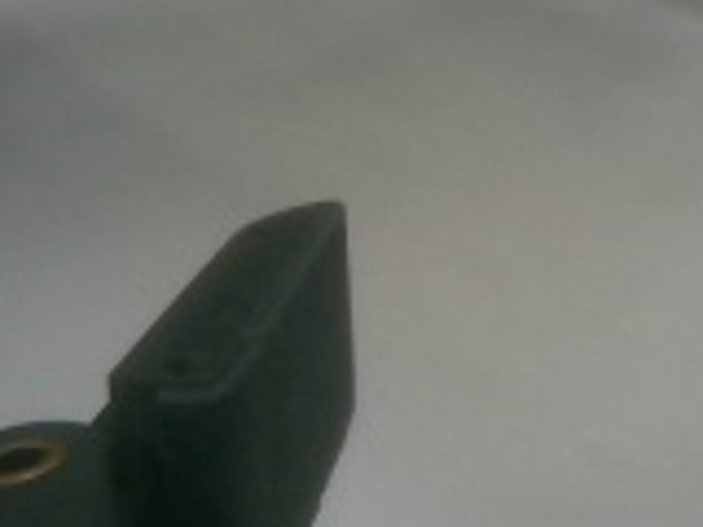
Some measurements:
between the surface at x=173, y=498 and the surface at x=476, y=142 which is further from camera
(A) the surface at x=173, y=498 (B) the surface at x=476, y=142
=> B
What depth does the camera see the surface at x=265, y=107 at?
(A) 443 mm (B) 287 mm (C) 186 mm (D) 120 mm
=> B
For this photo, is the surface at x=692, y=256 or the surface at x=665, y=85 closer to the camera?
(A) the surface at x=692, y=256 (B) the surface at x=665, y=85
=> A
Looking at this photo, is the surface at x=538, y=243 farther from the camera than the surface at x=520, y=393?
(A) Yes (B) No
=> A
